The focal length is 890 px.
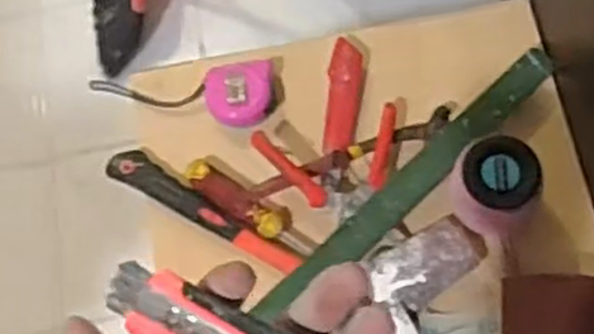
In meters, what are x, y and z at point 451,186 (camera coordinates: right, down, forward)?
(0.150, 0.019, 0.846)

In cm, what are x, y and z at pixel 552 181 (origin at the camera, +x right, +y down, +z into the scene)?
(26.0, 1.5, 87.5)

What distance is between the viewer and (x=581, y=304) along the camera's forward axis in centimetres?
76.4

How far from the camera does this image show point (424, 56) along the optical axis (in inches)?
35.67

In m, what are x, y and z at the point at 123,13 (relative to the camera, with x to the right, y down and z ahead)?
(-0.313, -0.282, 1.681)

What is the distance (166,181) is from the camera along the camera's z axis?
883 millimetres

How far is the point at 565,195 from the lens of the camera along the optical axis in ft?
2.840

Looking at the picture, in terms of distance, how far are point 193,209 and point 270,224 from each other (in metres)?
0.077

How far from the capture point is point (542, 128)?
0.888 meters

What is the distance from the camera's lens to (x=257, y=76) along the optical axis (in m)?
0.888

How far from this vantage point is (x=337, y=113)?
88.8 centimetres

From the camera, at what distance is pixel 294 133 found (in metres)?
0.907

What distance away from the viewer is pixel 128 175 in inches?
34.91
